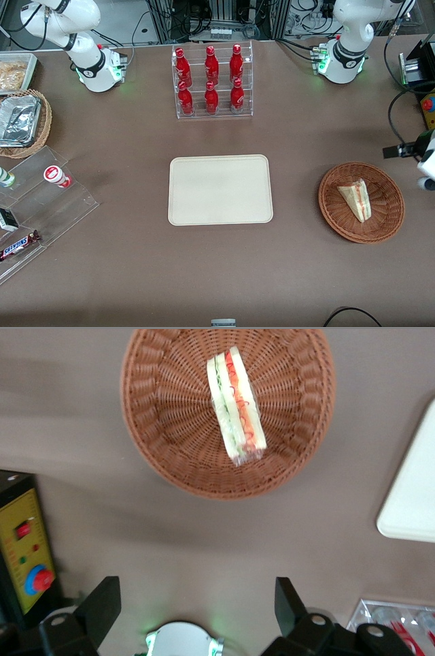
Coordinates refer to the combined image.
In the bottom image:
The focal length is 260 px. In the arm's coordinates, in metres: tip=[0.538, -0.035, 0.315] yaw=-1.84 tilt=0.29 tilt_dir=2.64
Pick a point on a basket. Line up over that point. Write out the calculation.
Basket: pixel (163, 418)
Spot straight below the gripper: (222, 447)
Gap right in the image ≈ -0.095 m
Gap up in the image ≈ 0.046 m
Image right, in the arm's axes = (cos(yaw), sin(yaw)) = (cos(-1.84), sin(-1.84)) = (-0.266, -0.964)
Image up, in the arm's axes = (-sin(yaw), cos(yaw)) = (0.964, -0.266)
Move = gap right * image right + gap up * image up = -0.095 * (-0.266, -0.964) + 0.046 * (0.964, -0.266) = (0.070, 0.079) m
Target = tip + move = (0.538, -0.035) + (0.070, 0.079) = (0.608, 0.044) m
Length of the move = sqrt(0.070^2 + 0.079^2) = 0.106 m
Already lined up (within 0.02 m)? 0.106 >= 0.02, so no
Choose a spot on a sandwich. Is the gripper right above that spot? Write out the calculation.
Sandwich: pixel (234, 403)
Spot straight below the gripper: (222, 447)
Gap right in the image ≈ 0.019 m
Gap up in the image ≈ 0.078 m
Image right, in the arm's axes = (cos(yaw), sin(yaw)) = (cos(-1.84), sin(-1.84)) = (-0.266, -0.964)
Image up, in the arm's axes = (-sin(yaw), cos(yaw)) = (0.964, -0.266)
Move = gap right * image right + gap up * image up = 0.019 * (-0.266, -0.964) + 0.078 * (0.964, -0.266) = (0.070, -0.039) m
Target = tip + move = (0.538, -0.035) + (0.070, -0.039) = (0.608, -0.074) m
Length of the move = sqrt(0.070^2 + (-0.039)^2) = 0.080 m
Lined up (within 0.02 m)? 0.080 >= 0.02, so no
